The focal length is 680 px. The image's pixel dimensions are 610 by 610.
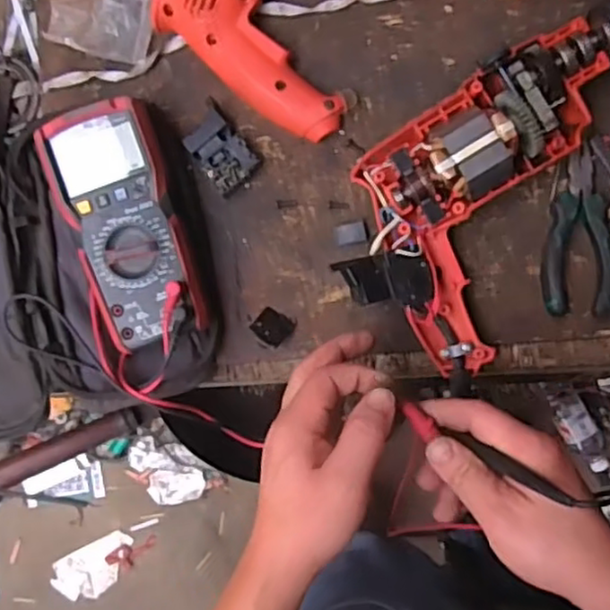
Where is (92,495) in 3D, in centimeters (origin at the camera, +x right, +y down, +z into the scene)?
(-43.9, 39.5, 139.3)

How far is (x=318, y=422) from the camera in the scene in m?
0.389

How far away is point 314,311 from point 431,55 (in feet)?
0.731

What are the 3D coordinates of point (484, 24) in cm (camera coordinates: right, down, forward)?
(14.1, -22.0, 54.6)

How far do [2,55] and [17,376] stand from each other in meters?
0.269

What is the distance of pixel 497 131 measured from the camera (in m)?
0.481

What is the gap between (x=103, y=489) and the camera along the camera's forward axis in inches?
54.95

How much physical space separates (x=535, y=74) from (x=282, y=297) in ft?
0.810

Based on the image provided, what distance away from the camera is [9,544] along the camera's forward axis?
140.1cm

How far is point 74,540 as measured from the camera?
140.0cm

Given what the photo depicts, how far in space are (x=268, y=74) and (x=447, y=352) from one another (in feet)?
0.838

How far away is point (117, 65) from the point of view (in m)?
0.562

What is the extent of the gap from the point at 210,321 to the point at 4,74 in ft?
0.875

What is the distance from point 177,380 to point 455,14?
363 mm

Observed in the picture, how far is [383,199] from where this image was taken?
511mm

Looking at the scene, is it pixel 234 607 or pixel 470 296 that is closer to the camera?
pixel 234 607

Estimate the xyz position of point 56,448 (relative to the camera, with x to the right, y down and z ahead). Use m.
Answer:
(-0.270, 0.157, 0.731)

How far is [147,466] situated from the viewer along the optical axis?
1380 millimetres

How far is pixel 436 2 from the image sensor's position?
549 mm
